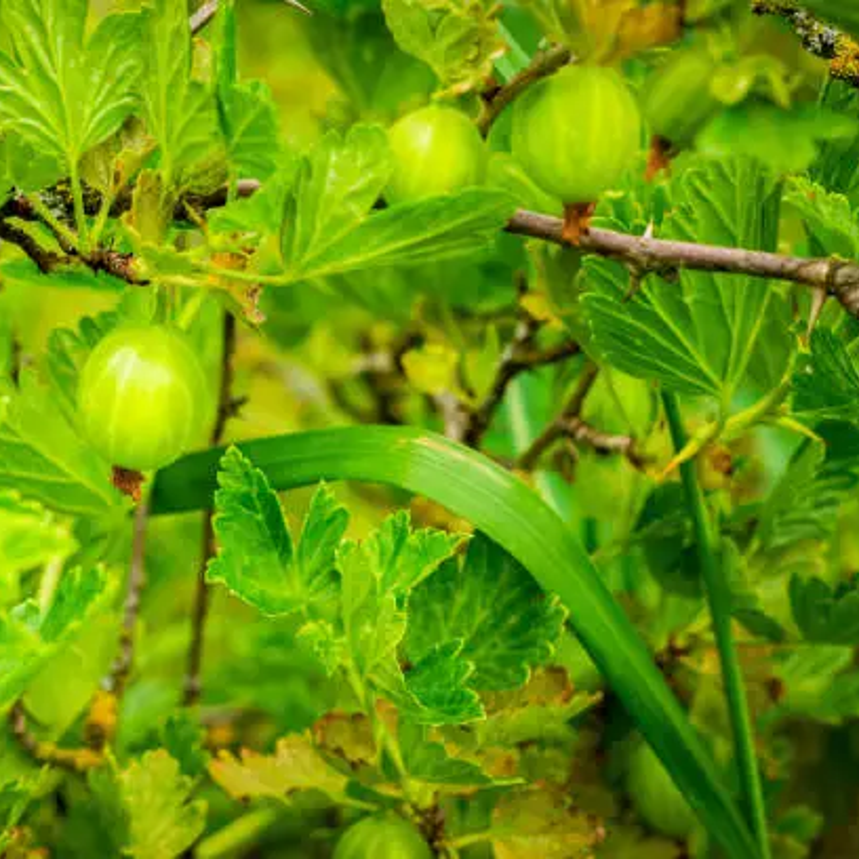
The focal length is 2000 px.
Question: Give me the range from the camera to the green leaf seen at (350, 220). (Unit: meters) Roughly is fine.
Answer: 0.22 m.

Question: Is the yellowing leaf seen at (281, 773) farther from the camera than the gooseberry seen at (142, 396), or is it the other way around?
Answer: The yellowing leaf.

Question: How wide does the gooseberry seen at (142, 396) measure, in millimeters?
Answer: 15 mm.

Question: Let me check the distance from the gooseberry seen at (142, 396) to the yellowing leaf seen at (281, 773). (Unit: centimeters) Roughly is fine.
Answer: 7 cm.

